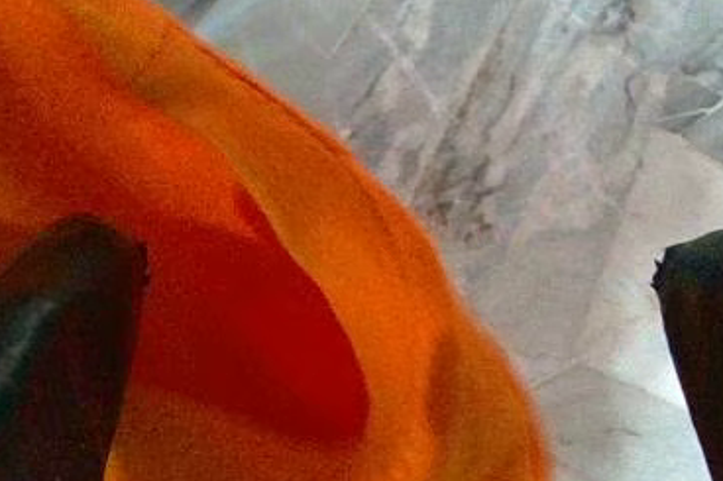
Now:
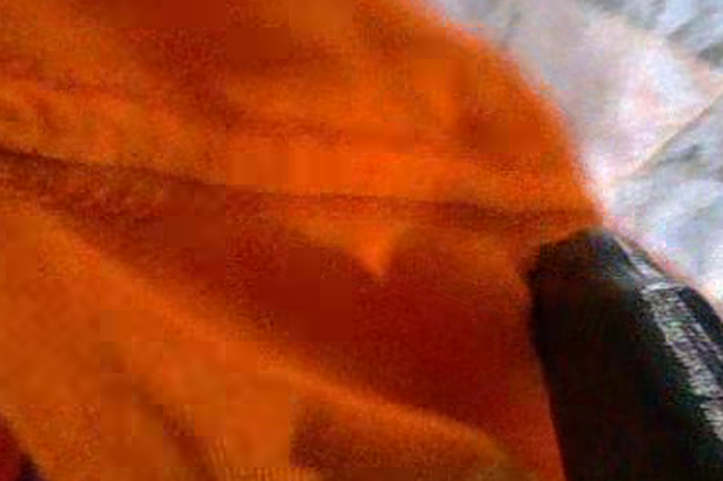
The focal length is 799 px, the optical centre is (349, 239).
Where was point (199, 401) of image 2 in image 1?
out of view
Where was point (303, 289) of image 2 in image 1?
out of view
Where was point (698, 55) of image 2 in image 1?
out of view
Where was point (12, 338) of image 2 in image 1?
out of view
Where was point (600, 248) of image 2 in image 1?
on the gripper
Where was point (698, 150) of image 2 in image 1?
out of view
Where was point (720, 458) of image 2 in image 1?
on the gripper
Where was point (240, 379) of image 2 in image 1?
out of view
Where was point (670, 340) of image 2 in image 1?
on the gripper
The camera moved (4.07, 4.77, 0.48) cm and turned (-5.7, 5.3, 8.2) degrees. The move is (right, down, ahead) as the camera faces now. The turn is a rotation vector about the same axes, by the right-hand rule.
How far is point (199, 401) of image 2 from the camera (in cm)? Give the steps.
Match in image 1: out of view, so can't triangulate
Depth by eye ≈ 6.4 cm
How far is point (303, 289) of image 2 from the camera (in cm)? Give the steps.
Match in image 1: out of view, so can't triangulate
Depth by eye ≈ 8.6 cm
